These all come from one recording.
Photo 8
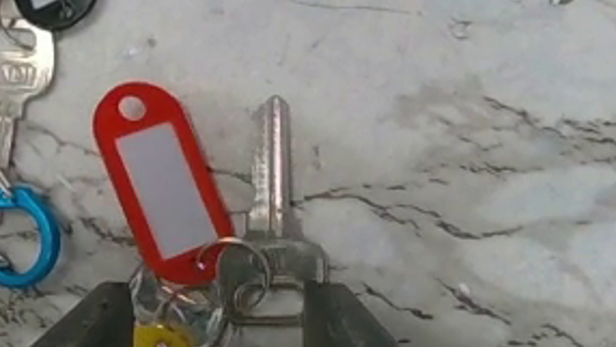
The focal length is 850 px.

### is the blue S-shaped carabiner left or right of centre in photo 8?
left

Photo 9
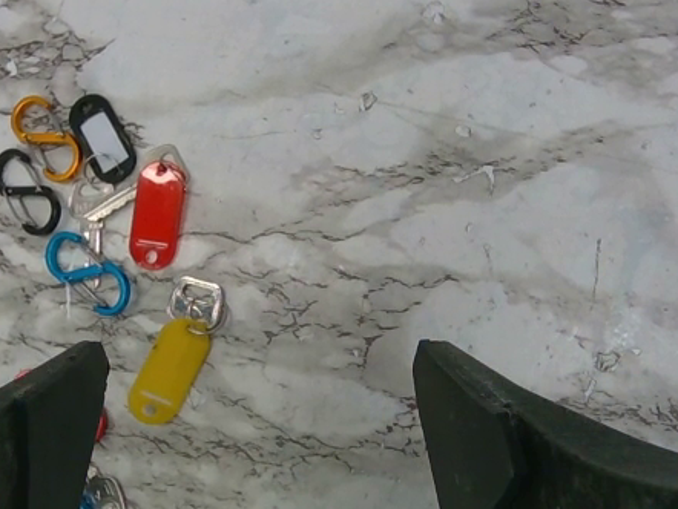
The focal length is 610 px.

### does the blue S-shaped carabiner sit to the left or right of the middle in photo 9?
left

